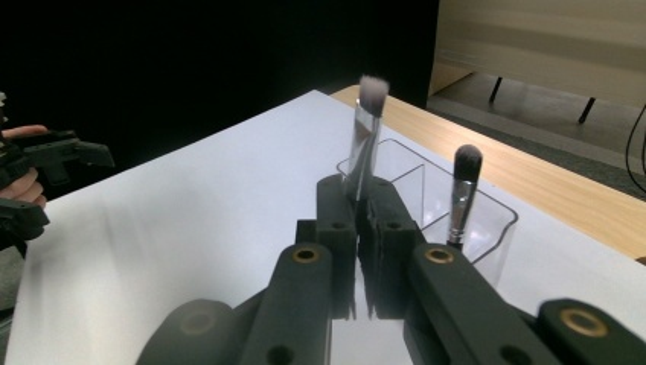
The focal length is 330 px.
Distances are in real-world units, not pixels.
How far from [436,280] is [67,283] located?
1.446 ft

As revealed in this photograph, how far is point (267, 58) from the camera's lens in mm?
933

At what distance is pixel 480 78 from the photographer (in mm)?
1973

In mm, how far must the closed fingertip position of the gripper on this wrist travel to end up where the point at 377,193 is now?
14

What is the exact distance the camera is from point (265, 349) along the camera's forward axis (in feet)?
0.152

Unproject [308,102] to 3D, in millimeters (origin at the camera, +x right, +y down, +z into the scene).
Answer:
(-26, -146, 610)

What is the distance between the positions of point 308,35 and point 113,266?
821 millimetres

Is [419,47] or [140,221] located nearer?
[140,221]

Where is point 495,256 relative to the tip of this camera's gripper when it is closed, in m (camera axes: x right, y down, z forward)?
(0.103, 0.042, 0.100)

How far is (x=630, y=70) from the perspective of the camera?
105.9cm

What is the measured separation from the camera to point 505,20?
4.245 ft

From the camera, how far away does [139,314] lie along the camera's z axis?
31.9cm

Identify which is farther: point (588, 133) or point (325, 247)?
point (588, 133)

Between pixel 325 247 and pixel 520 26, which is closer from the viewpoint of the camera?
pixel 325 247

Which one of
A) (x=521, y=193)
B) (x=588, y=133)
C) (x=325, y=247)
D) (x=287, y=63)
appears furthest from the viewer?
(x=588, y=133)

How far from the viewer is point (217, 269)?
0.345 meters

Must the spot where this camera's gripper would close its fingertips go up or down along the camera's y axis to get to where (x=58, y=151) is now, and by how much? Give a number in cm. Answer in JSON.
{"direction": "up", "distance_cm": 3.9}

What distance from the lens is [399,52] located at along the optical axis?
120.5 cm

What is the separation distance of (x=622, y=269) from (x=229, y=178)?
0.432 metres

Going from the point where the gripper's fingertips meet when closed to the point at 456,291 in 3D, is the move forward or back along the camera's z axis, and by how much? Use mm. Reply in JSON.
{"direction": "back", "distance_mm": 53}

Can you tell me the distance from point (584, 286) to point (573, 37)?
48.92 inches

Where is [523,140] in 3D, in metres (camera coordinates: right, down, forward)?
(0.897, -0.183, 1.470)

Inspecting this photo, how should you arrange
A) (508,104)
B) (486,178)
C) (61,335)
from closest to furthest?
(61,335) → (486,178) → (508,104)

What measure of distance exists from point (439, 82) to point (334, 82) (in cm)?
103.2

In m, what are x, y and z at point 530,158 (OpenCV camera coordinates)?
(0.266, -0.029, 0.420)

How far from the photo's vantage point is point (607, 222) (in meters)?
0.330

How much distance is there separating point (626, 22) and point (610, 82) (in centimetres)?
19.2
